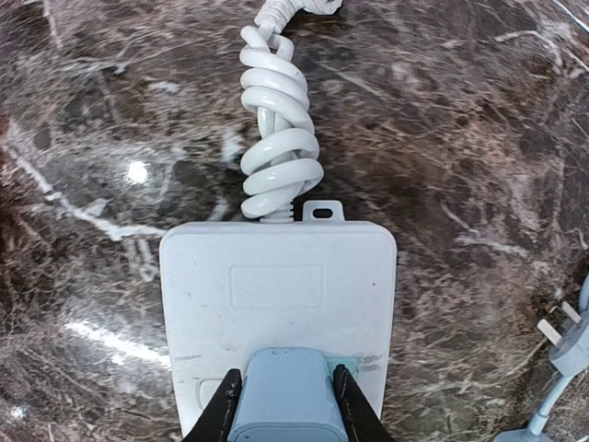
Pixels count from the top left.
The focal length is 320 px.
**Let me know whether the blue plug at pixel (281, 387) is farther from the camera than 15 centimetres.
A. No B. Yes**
A

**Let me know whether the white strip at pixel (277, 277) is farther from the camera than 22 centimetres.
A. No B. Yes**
A

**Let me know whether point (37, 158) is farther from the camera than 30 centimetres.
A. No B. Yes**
A

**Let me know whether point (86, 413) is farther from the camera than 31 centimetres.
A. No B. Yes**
A

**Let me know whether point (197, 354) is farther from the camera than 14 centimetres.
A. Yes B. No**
B

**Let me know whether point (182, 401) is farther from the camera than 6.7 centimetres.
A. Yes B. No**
A

